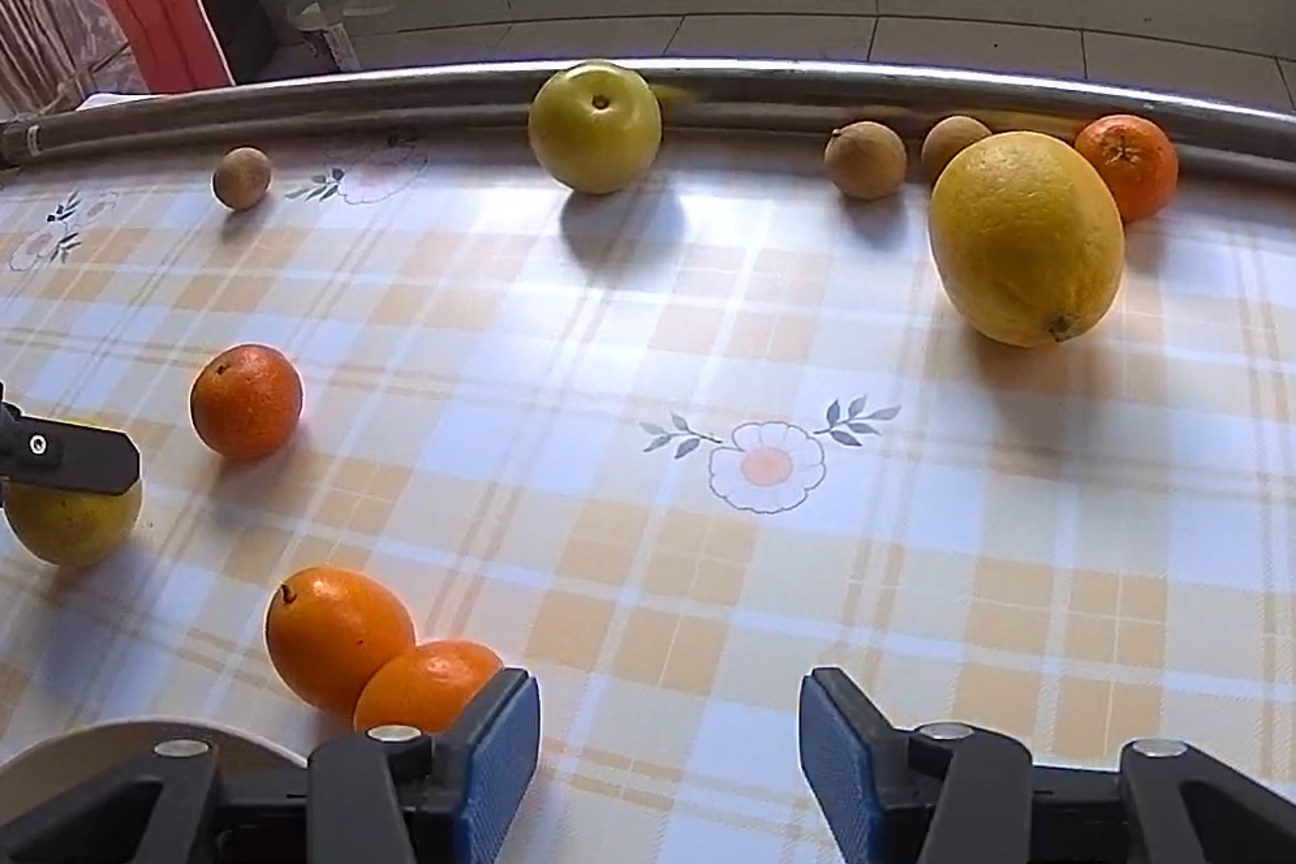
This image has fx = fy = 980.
To grasp the green apple, what opening width is needed? Report lengths in mm.
46 mm
For the log: distance between the orange at pixel column 332, row 622 and the green apple at pixel column 593, row 128? Report lengths in mm.
188 mm
